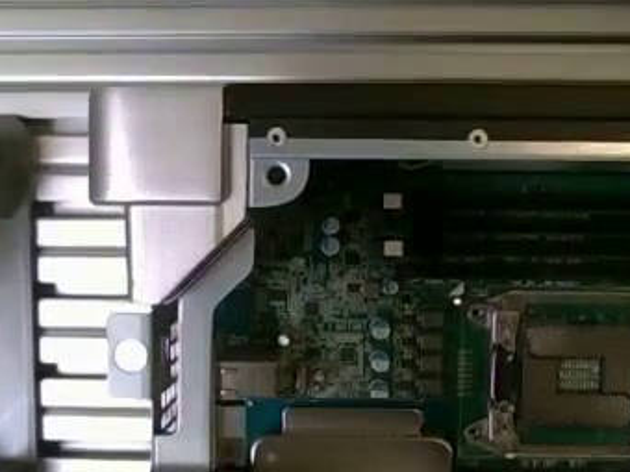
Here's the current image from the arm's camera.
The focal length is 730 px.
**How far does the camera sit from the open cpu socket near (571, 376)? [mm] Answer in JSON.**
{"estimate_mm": 332}

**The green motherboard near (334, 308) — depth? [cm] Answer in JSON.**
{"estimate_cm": 33.8}

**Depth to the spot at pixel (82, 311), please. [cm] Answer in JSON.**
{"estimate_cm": 34.8}

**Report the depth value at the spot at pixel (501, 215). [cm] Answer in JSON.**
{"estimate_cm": 33.6}

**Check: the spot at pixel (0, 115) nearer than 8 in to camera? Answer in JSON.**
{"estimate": false}

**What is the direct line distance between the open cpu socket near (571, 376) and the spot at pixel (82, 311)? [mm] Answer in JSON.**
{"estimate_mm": 232}

